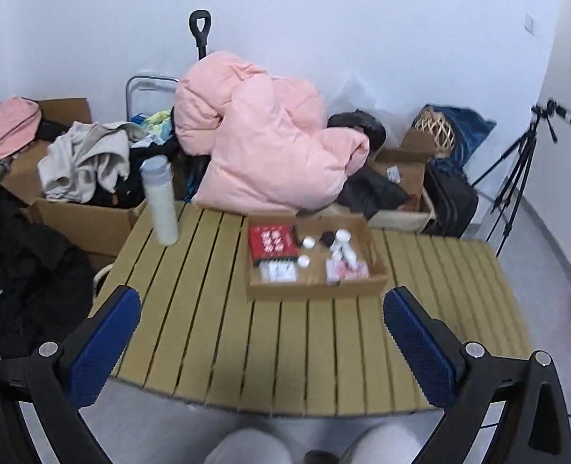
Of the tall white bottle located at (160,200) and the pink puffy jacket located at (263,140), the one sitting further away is the pink puffy jacket.
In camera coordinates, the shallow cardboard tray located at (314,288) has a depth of 59.5 centimetres.
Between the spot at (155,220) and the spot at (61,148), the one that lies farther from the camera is the spot at (61,148).
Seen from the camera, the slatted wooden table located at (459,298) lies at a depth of 67.6 centimetres.
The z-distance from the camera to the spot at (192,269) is 63.9 centimetres.
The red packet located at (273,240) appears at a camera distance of 69.4 centimetres.
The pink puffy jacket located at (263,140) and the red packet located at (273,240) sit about 24.9 centimetres from each other.
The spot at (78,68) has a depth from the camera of 89.7 centimetres.
